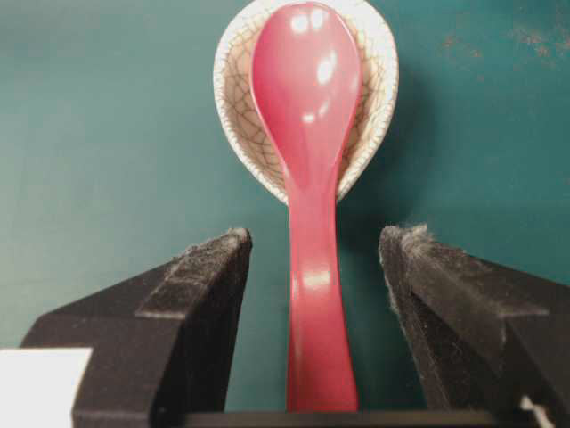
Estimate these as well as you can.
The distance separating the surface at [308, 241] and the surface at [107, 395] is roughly 9.2 cm.
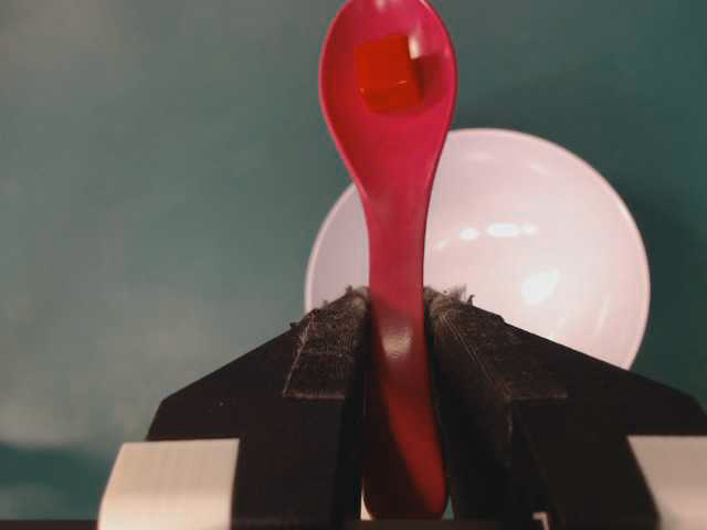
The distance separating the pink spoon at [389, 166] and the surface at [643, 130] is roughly 27.6 cm.
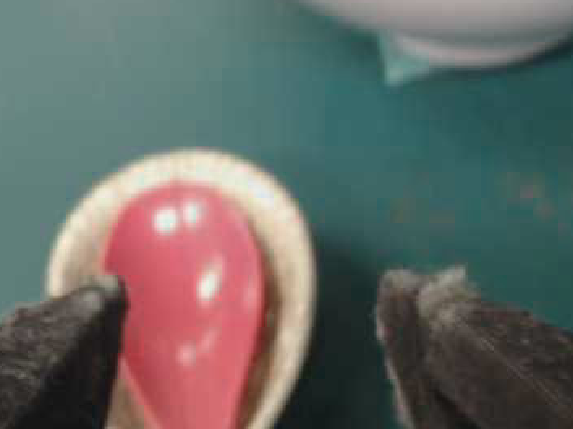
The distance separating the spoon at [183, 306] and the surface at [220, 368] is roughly 2.1 cm.
